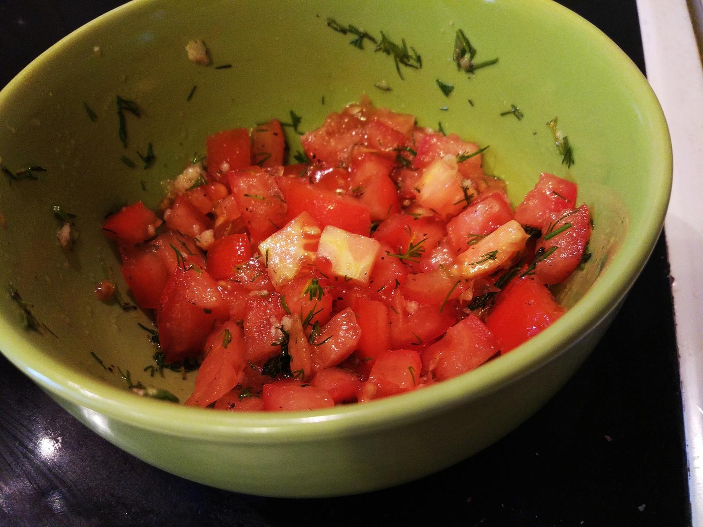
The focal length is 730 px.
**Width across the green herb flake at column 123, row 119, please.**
0.5 centimeters.

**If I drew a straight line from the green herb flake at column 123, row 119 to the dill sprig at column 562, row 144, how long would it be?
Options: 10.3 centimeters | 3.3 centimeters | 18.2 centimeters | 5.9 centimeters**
10.3 centimeters

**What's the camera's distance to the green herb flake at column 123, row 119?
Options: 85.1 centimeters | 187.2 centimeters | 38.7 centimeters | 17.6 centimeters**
17.6 centimeters

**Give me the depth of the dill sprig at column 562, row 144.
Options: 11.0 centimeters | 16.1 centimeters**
16.1 centimeters

